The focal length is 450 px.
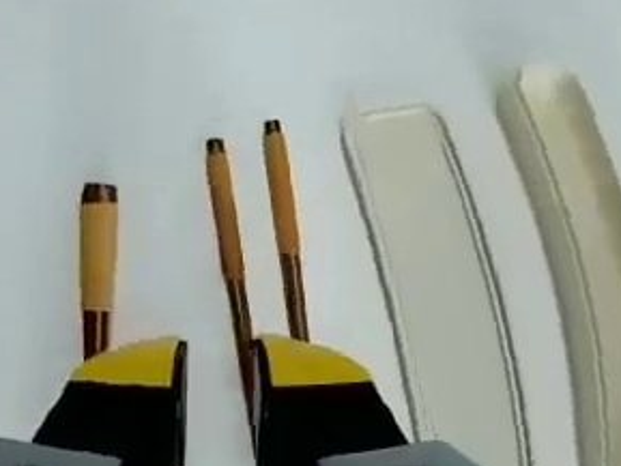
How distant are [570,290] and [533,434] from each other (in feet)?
0.246

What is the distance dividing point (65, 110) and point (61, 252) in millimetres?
71

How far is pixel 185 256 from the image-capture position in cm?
18.6

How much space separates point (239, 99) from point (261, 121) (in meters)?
0.015

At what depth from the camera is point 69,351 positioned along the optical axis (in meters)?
0.165

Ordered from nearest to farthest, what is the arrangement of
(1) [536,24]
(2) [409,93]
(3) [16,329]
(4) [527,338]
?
1. (3) [16,329]
2. (4) [527,338]
3. (2) [409,93]
4. (1) [536,24]

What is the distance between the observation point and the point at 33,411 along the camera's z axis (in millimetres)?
155

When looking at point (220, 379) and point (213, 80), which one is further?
point (213, 80)

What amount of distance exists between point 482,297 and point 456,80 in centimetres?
11.8

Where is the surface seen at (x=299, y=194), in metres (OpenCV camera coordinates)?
(-0.005, -0.017, 0.202)

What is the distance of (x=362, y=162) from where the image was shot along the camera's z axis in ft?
0.693

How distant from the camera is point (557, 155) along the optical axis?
0.230 m

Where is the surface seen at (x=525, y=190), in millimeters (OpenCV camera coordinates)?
(117, -17, 227)

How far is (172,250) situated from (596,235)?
0.727ft

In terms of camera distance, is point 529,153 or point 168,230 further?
point 529,153

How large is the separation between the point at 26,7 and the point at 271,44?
0.146m

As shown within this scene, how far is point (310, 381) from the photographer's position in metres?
0.099

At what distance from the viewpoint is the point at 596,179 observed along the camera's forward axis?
0.225 m

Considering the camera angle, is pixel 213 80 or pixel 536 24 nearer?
pixel 213 80

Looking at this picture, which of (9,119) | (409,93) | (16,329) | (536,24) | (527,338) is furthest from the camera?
(536,24)

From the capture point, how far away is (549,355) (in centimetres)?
20.7

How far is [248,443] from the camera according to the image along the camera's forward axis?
0.565ft

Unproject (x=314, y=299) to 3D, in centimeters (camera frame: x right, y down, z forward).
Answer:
(0.2, 2.8, 19.2)
